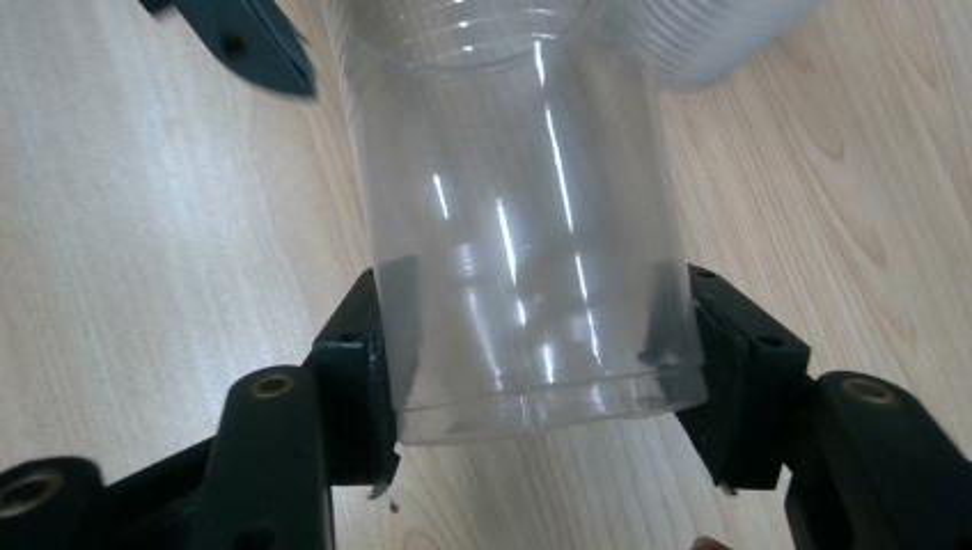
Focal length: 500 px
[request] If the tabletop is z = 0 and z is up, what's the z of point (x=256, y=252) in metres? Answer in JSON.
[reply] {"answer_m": 0.000}
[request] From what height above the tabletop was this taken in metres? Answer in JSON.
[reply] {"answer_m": 0.185}
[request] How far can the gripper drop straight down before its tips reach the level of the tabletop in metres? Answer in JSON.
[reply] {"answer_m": 0.075}
